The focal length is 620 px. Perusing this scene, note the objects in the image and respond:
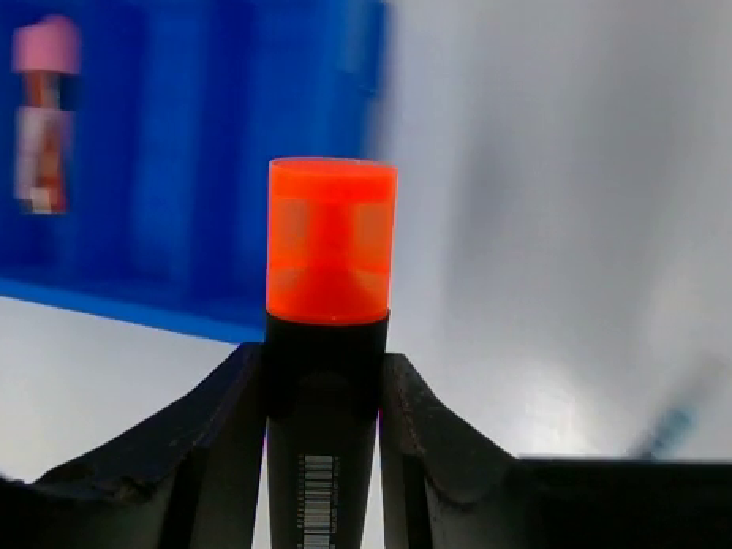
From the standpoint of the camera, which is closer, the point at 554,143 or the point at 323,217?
the point at 323,217

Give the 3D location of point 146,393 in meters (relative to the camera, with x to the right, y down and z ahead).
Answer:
(-0.154, 0.083, 0.428)

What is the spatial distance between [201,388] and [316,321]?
0.029 metres

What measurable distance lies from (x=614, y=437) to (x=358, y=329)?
0.809ft

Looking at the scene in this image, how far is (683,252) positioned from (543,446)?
0.124 m

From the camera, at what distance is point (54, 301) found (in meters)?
0.344

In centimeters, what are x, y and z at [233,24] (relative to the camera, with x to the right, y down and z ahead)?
(-7.7, -14.4, 35.8)

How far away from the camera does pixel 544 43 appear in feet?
1.083

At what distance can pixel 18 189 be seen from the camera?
40.4 cm

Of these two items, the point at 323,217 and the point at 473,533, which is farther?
the point at 323,217

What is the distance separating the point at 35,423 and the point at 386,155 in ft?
1.116

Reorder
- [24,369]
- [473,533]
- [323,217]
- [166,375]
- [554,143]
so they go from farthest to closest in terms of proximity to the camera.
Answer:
[24,369], [166,375], [554,143], [323,217], [473,533]

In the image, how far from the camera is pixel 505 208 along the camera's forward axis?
340 mm

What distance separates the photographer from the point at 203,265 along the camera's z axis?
0.361m

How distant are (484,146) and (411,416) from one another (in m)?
0.268

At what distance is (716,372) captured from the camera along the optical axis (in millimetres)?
309

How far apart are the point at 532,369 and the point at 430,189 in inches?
4.50

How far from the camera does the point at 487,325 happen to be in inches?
13.63

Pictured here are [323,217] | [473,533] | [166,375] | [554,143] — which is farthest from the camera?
[166,375]

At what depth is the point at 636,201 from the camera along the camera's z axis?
1.045ft

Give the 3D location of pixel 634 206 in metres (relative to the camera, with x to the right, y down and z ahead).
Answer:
(0.136, -0.034, 0.319)

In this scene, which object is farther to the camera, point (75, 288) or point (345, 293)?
point (75, 288)

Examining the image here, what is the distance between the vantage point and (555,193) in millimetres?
331
